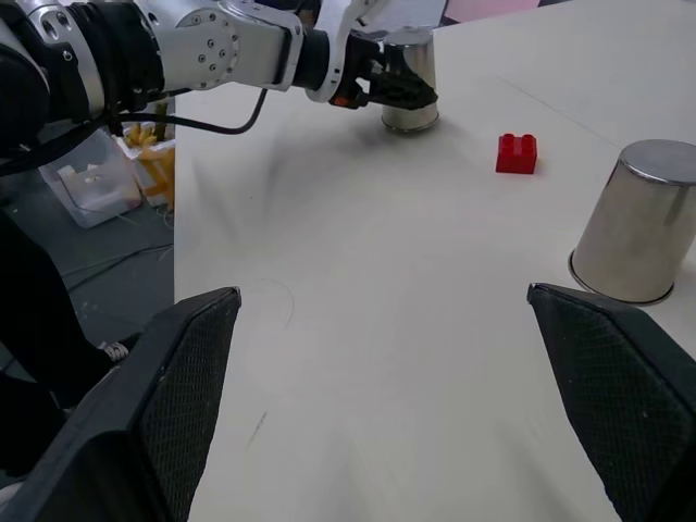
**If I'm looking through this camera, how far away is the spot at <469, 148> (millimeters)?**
It's roughly 396 mm from the lens.

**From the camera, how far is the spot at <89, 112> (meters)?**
The depth is 0.269 m.

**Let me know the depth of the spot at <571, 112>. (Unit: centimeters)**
Depth: 42.6 cm.

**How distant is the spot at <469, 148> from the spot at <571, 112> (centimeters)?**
12.5 cm

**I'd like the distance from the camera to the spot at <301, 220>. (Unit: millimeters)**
I'd estimate 341 mm.

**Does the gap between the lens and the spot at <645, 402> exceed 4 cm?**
Yes

